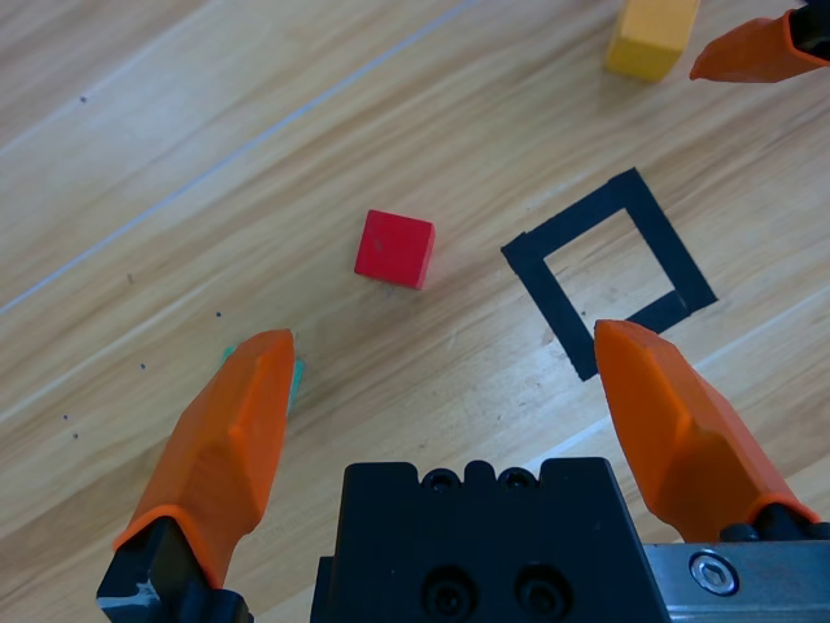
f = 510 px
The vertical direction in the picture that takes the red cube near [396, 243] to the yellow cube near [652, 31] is up.
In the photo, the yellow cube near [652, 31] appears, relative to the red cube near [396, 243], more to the right.
